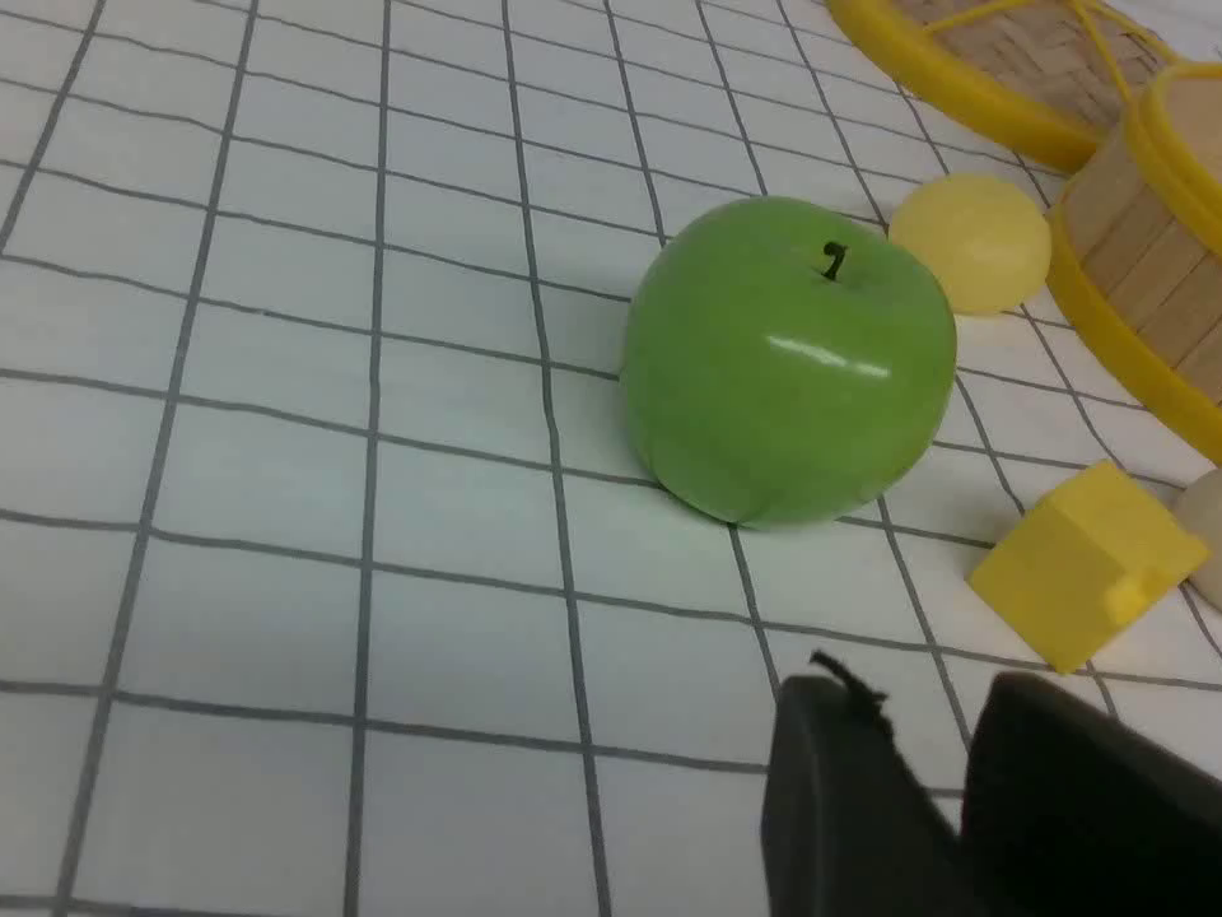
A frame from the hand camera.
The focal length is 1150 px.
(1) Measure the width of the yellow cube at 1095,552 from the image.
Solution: 4.7 cm
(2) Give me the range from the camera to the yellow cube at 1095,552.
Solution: 27.4 cm
